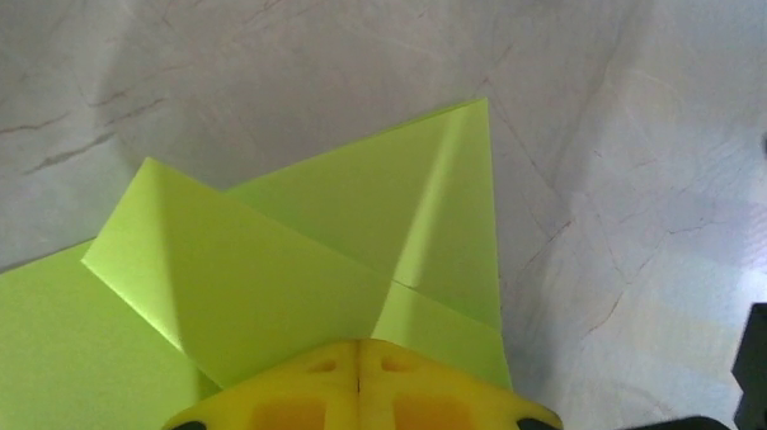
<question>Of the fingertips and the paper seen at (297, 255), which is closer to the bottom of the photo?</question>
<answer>The fingertips</answer>
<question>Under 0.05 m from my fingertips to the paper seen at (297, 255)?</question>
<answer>Yes</answer>
